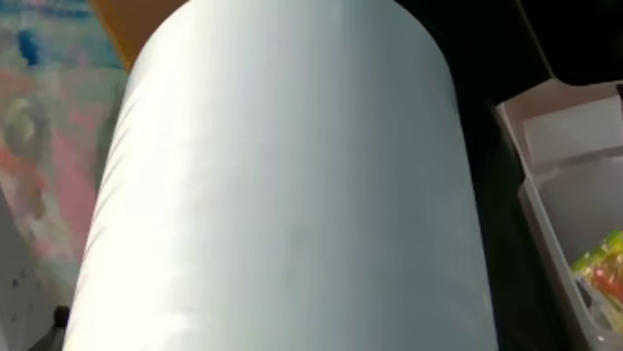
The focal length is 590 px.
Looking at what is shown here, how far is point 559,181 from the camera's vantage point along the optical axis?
0.64 m

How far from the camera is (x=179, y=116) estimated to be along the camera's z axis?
3.35 inches

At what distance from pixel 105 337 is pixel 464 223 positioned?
54 mm

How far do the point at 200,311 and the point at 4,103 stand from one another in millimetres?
1208

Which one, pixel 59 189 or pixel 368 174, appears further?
pixel 59 189

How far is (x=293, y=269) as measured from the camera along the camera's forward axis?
0.234ft

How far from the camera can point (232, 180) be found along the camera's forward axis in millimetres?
77

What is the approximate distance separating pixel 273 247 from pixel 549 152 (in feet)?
2.01

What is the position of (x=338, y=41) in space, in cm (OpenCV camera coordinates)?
(0.4, -2.1, 9.3)

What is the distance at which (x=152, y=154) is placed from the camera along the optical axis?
0.08 m

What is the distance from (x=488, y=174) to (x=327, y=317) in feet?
0.43

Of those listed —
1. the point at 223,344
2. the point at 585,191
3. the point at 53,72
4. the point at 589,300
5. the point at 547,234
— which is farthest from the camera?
the point at 53,72

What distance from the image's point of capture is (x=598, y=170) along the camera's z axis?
63.0cm

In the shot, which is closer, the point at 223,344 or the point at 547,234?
the point at 223,344

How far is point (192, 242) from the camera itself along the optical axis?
0.241 feet

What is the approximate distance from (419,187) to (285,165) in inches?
0.80

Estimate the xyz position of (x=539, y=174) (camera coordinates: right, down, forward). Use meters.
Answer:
(0.239, -0.001, 0.644)

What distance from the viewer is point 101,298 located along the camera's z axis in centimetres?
7.7

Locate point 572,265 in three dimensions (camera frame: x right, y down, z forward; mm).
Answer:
(216, 75, 513)

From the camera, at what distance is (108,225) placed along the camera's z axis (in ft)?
0.27

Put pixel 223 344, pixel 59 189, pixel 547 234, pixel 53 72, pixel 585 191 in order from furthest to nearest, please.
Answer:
1. pixel 59 189
2. pixel 53 72
3. pixel 585 191
4. pixel 547 234
5. pixel 223 344

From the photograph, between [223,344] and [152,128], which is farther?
[152,128]

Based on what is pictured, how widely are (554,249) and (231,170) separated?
0.44m
